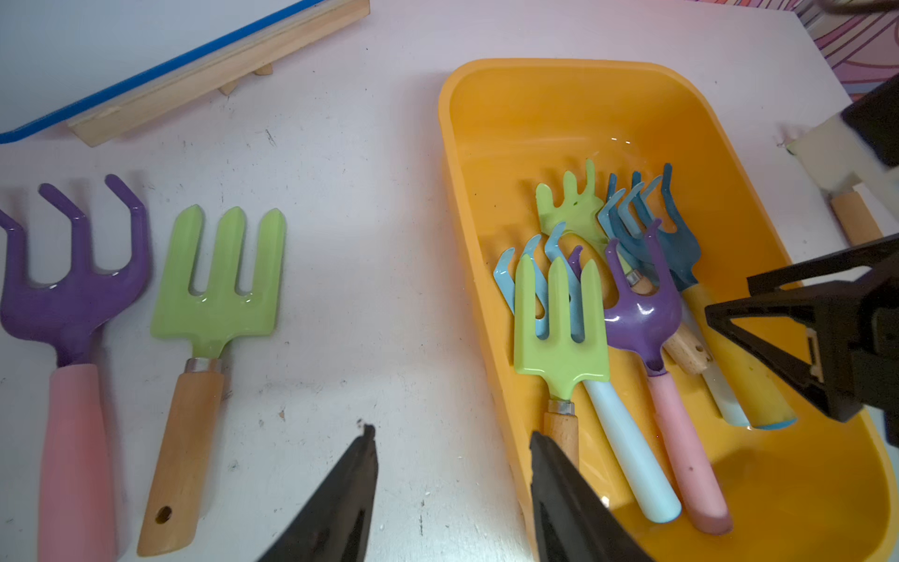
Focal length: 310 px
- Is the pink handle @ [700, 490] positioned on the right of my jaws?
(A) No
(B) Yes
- B
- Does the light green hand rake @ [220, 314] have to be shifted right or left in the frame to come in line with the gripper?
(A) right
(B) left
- A
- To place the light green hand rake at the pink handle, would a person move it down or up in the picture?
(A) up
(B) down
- B
